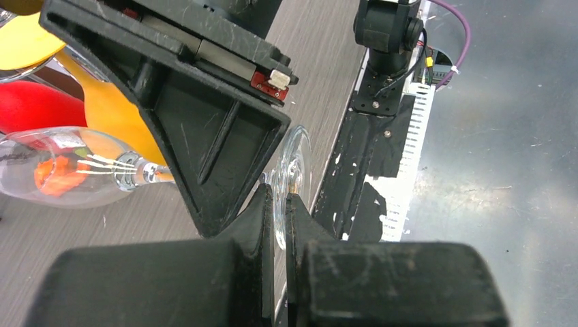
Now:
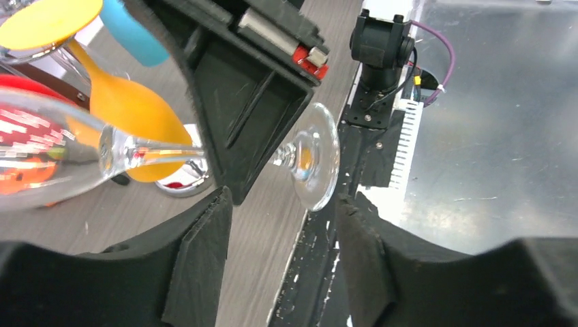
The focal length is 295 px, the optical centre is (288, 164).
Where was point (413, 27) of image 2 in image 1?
[425, 3]
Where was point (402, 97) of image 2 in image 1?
[413, 80]
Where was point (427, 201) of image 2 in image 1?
[437, 192]
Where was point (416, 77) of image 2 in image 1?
[428, 58]
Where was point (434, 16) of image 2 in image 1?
out of view
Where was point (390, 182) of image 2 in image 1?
[399, 172]
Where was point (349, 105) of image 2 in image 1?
[356, 91]
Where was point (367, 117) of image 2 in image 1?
[375, 104]
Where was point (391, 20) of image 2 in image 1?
[396, 1]
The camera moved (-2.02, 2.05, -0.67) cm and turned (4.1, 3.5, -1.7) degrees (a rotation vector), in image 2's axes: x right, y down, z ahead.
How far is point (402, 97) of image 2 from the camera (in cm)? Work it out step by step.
Same point in image 1: (413, 80)
Lens distortion: small
Corrected for the turn = (413, 80) rotated by (-4.1, -3.5, 1.7) degrees = (392, 107)
Parallax in x = 392 − 402 = -10 px
Pixels from centre = 392 − 288 = 104 px
Depth = (focal length × move right − pixels from centre × move ahead) ÷ parallax = (295 × (-2.02) − 104 × (-0.67)) ÷ (-10) = (-595.9 − (-69.68)) ÷ (-10) = -526.22 ÷ (-10) = 52.6 cm
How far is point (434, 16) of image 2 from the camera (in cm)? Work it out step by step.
Same point in image 1: out of view, so can't triangulate
Depth by eye ≈ 59.3 cm
